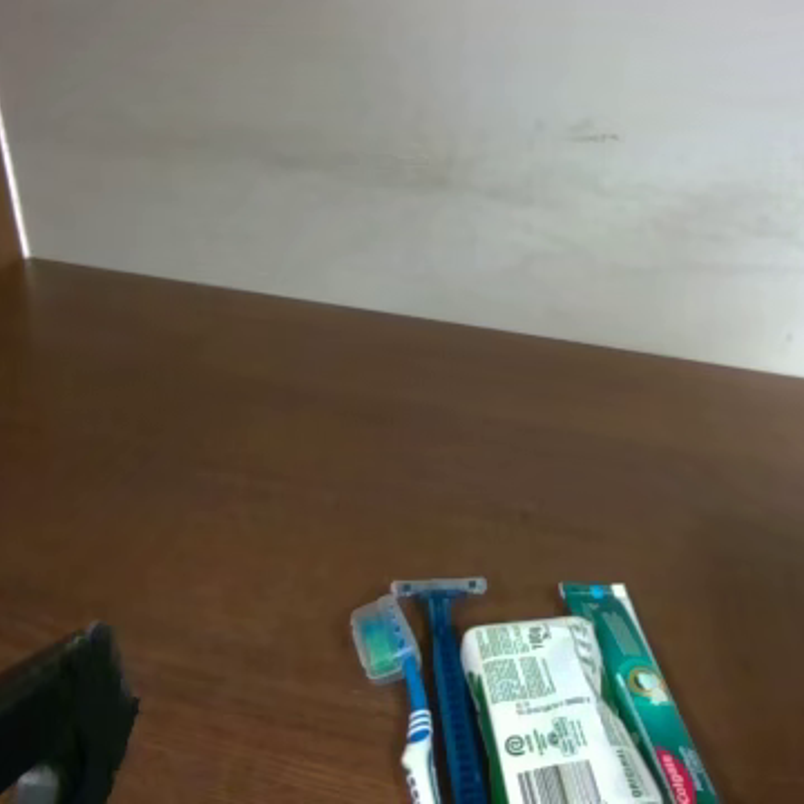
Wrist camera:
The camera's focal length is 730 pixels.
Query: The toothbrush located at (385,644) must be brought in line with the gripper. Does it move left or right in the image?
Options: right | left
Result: right
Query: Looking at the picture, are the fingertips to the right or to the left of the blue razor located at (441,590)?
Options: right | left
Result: right
